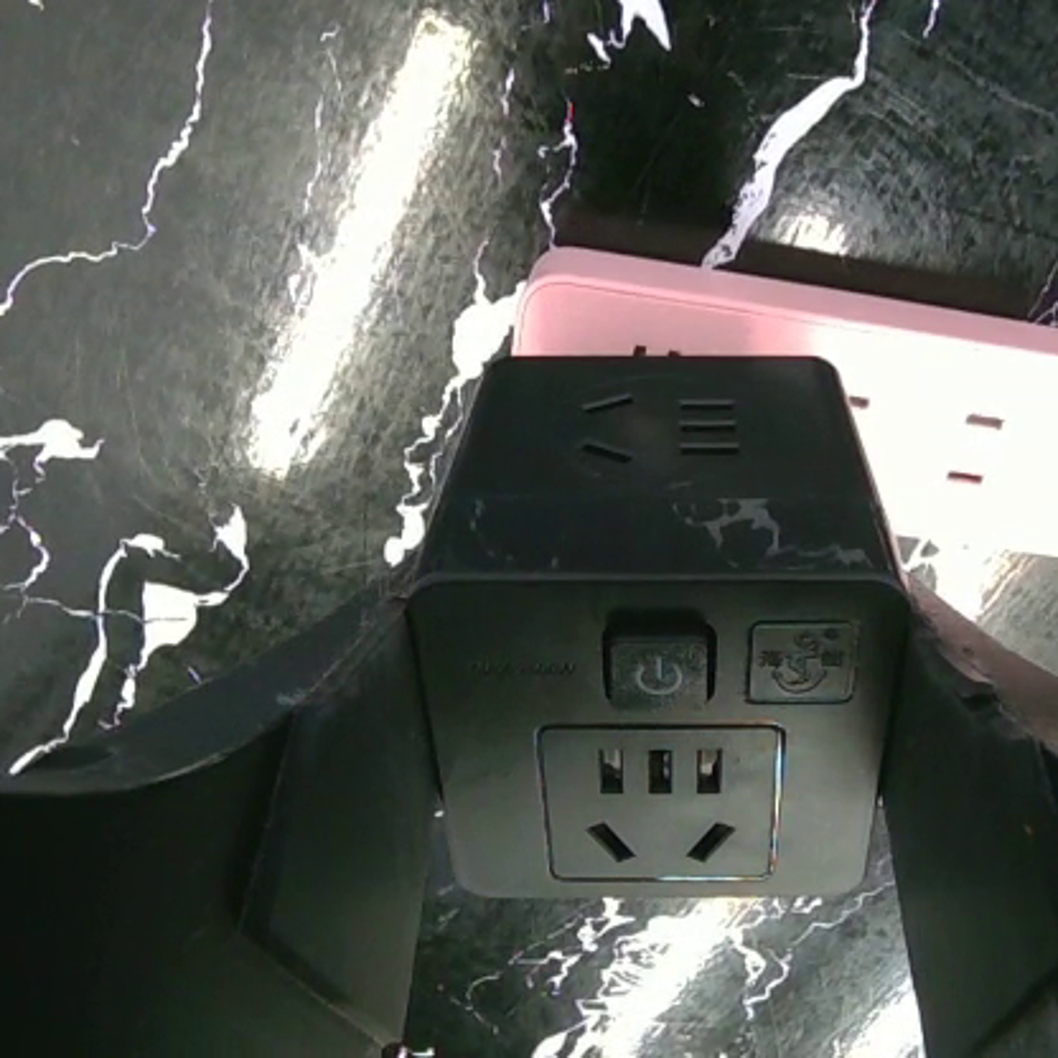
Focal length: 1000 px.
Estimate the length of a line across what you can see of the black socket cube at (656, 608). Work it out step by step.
True size ≈ 7.8 cm
Edge pixels: (655, 356), (659, 893)
Size in the image = √((659 - 655)² + (893 - 356)²) = 537 px
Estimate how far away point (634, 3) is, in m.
0.183
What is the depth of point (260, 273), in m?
0.201
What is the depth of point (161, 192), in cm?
19.3
